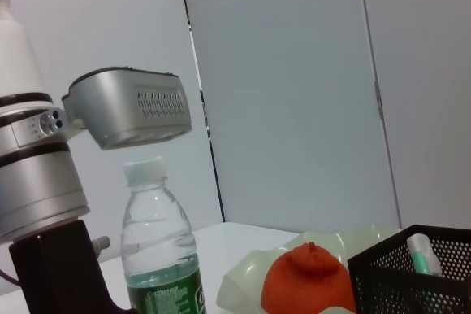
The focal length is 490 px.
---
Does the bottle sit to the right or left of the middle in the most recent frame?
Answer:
left
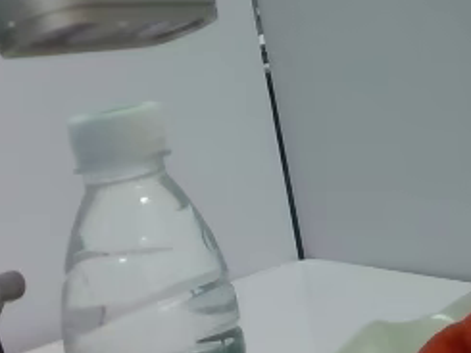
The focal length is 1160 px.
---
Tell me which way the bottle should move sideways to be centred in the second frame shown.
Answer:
right
